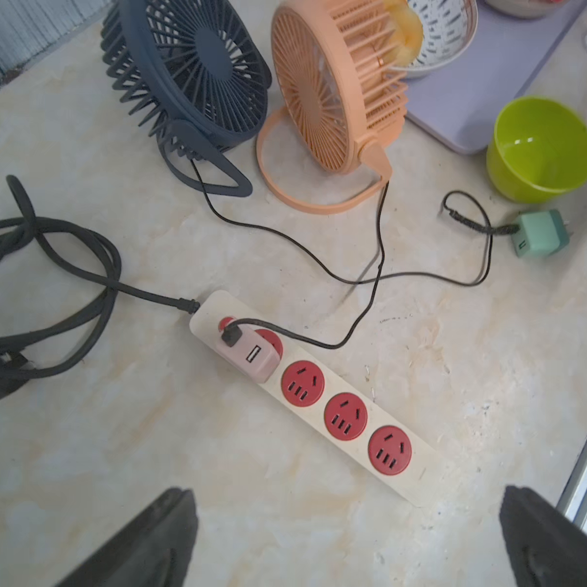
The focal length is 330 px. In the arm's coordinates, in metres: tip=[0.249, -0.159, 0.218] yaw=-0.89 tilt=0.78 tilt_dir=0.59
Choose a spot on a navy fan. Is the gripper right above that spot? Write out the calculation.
Navy fan: pixel (188, 76)
Going straight down, the gripper lands at: (317, 443)
Error right in the image ≈ -0.108 m
Error up in the image ≈ 0.261 m
Image right, in the arm's axes = (cos(yaw), sin(yaw)) = (cos(-0.89), sin(-0.89)) = (0.629, -0.777)
Image up, in the arm's axes = (-sin(yaw), cos(yaw)) = (0.777, 0.629)
Move = error right × image right + error up × image up = -0.108 × (0.629, -0.777) + 0.261 × (0.777, 0.629) = (0.135, 0.248) m
New position = tip + move = (0.249, -0.159) + (0.135, 0.248) = (0.384, 0.089) m
Distance to move = √(0.135² + 0.248²) = 0.282 m
Lined up (within 0.02 m)? 0.282 ≥ 0.02, so no
